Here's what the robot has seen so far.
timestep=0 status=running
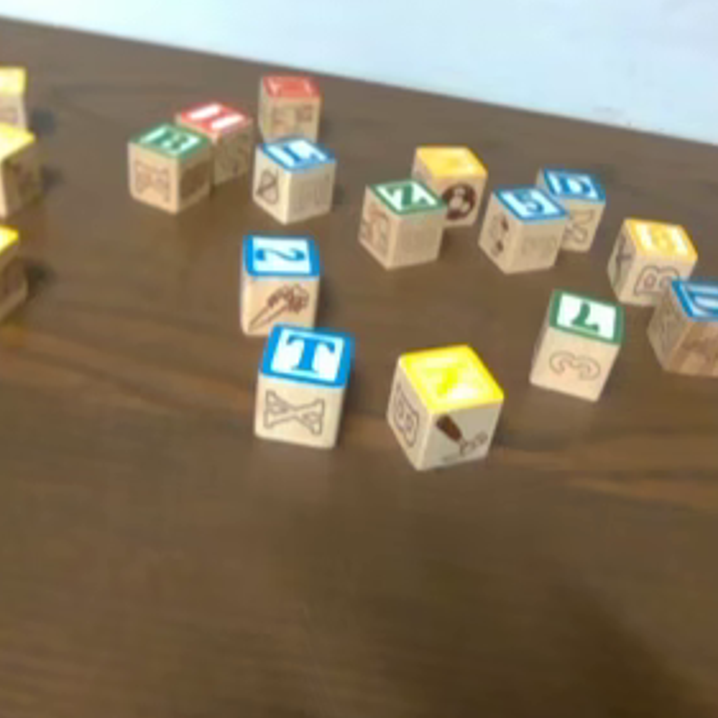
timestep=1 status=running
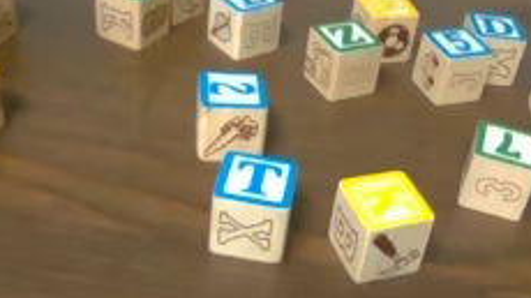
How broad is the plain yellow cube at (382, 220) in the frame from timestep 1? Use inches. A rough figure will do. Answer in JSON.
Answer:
{"estimate_in": 2}
